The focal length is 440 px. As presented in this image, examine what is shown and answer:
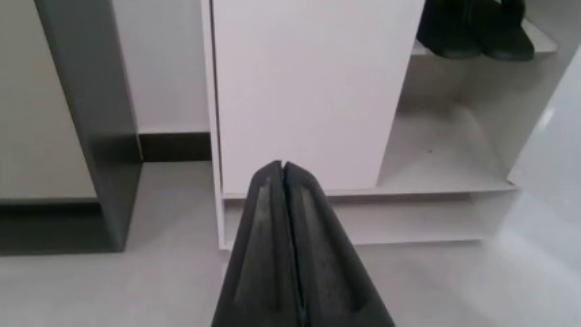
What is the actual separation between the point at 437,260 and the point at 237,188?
1.345 ft

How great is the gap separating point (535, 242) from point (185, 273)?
671 millimetres

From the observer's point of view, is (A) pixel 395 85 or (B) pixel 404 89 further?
(B) pixel 404 89

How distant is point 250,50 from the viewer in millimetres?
560

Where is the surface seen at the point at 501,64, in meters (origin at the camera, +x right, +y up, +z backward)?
(0.373, 0.175, -0.850)

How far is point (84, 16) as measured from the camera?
0.623 meters

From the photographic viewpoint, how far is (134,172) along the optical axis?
0.899 metres

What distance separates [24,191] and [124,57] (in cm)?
32.1

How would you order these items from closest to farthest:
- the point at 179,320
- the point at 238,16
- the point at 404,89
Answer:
the point at 238,16 < the point at 179,320 < the point at 404,89

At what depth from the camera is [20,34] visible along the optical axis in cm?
50.4

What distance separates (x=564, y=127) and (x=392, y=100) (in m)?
0.267

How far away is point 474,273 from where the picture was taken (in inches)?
33.05

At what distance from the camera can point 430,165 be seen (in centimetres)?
83.0

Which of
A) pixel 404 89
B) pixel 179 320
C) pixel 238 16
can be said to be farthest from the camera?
pixel 404 89

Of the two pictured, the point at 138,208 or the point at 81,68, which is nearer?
the point at 81,68

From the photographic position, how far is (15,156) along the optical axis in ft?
2.028

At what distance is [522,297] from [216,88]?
2.120ft

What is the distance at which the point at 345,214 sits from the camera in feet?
2.853

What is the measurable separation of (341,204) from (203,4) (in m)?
0.497

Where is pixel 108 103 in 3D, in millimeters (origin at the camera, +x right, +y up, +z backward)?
(-308, 101, -735)

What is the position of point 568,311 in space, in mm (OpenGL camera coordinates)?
(476, -257, -800)

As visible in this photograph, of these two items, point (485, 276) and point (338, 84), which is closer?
point (338, 84)

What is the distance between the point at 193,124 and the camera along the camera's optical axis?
965 mm
